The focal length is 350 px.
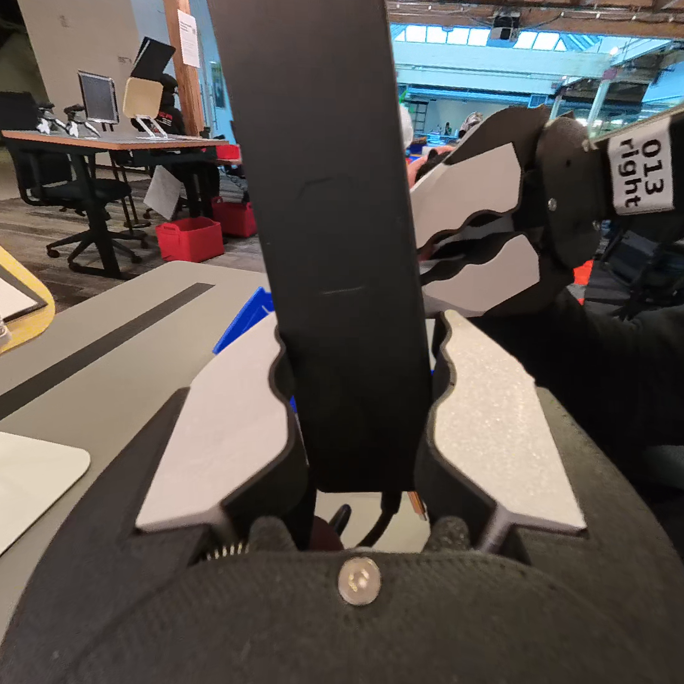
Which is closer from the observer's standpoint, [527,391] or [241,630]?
[241,630]

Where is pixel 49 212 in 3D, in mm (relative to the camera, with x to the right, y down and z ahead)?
(-3147, -1410, 3959)

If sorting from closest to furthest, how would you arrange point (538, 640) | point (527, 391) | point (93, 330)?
point (538, 640), point (527, 391), point (93, 330)

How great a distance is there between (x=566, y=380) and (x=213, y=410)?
1.254 ft

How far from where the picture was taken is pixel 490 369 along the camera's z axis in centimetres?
9.3

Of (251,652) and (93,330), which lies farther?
(93,330)

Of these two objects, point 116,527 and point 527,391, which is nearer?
point 116,527

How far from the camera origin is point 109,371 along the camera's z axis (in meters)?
0.563

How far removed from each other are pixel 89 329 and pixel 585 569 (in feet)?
2.584

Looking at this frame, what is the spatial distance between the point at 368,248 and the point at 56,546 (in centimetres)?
9.2

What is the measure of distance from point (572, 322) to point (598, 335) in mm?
40

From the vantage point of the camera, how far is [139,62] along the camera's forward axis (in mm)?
2158

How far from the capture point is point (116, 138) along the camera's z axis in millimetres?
2167

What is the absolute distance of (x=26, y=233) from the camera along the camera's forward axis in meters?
3.280

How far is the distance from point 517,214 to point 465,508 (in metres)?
0.157

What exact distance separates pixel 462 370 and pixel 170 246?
3115 millimetres

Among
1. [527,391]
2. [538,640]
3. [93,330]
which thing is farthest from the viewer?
[93,330]

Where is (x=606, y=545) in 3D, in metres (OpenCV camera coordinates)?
(0.044, 0.033, 0.054)

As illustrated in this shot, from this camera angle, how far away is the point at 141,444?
0.077 m

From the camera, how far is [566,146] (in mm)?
158

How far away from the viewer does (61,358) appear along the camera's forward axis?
1.914 feet

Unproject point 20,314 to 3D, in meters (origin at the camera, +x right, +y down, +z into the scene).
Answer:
(-0.310, -0.027, 0.357)

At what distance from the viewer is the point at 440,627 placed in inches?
1.74
